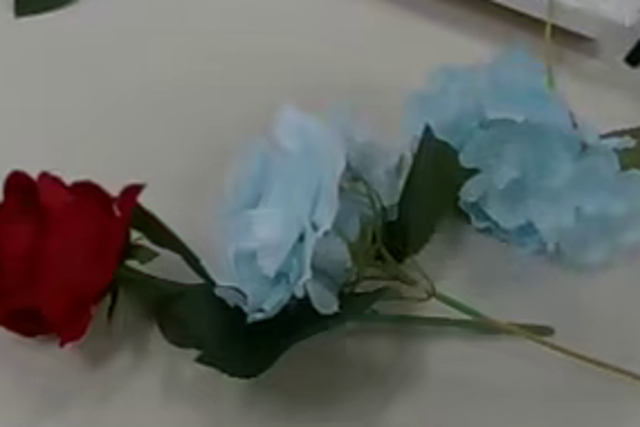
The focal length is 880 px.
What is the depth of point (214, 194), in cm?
53.1
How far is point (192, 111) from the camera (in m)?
0.576
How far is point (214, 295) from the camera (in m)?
0.442
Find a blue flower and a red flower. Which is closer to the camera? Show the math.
Blue flower: at (531, 171), depth ≈ 52.3 cm
Red flower: at (48, 252), depth ≈ 40.0 cm
Depths: 40.0 < 52.3
Answer: red flower
